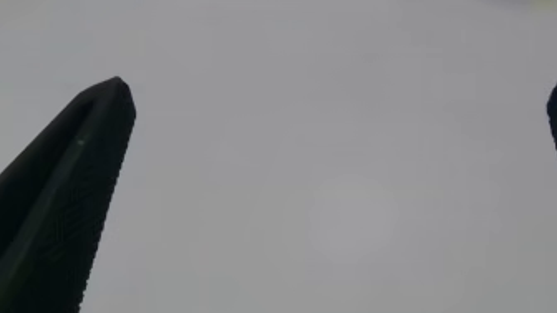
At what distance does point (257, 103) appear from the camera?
0.333 meters

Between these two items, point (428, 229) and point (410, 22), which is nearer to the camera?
point (428, 229)

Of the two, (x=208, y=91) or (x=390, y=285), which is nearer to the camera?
(x=390, y=285)

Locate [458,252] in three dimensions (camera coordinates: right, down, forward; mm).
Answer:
(90, 48, 269)

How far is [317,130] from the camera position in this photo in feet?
1.050

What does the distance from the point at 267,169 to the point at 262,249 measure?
0.051 m

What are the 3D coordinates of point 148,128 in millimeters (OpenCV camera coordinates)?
(-74, -17, 313)

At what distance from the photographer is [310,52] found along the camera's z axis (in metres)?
0.371

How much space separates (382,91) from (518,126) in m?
0.088

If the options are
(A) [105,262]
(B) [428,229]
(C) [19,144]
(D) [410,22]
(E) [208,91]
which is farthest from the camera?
(D) [410,22]

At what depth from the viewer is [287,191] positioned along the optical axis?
0.949 ft

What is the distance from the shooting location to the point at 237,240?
26.7 cm

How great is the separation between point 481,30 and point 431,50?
53 mm

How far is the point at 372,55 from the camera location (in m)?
0.372

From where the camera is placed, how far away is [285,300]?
24.8cm

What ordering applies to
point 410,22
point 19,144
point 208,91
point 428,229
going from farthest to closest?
1. point 410,22
2. point 208,91
3. point 19,144
4. point 428,229

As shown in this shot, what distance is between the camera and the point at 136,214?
0.896 ft

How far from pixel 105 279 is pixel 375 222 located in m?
0.133

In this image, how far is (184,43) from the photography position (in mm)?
367

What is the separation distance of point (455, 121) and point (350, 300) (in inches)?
5.66

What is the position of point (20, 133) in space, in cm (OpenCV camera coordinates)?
(-14.4, -1.3, 30.5)

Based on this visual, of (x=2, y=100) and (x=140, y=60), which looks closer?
(x=2, y=100)

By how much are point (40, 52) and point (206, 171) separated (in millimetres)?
150
